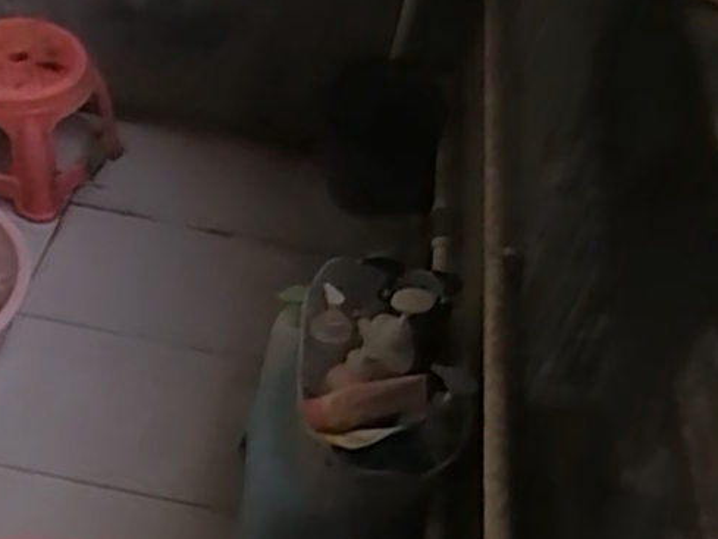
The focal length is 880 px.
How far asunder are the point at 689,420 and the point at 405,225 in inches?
46.45

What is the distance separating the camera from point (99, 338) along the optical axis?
4.850 feet

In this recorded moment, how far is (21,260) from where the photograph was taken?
133.2 cm

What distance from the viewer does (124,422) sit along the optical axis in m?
1.396

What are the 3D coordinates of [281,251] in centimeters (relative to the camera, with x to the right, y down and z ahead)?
(-14.2, -3.2, 159.2)

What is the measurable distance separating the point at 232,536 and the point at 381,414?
36.5 cm

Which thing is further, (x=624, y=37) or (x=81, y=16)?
(x=81, y=16)

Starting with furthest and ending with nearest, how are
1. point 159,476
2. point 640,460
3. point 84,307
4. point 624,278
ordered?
1. point 84,307
2. point 159,476
3. point 624,278
4. point 640,460

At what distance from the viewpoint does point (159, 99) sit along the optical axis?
1.729 meters

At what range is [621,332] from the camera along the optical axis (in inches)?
26.52

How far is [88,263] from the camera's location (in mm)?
1539

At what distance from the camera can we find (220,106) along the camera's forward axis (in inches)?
68.57

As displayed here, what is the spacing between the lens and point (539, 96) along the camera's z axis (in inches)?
48.92

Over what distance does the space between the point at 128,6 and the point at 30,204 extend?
0.413 meters

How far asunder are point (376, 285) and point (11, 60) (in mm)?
782

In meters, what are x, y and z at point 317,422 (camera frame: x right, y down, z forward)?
(-0.049, 0.178, 1.026)

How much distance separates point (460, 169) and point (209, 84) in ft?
1.737

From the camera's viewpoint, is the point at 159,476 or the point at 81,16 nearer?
the point at 159,476

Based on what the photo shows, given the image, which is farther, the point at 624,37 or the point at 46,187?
the point at 46,187

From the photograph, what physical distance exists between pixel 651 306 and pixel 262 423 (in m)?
0.742

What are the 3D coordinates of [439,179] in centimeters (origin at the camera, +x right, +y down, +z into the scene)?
(14.5, -16.2, 160.7)

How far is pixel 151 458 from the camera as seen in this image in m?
1.362

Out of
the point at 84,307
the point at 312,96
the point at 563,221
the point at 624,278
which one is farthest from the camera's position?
the point at 312,96
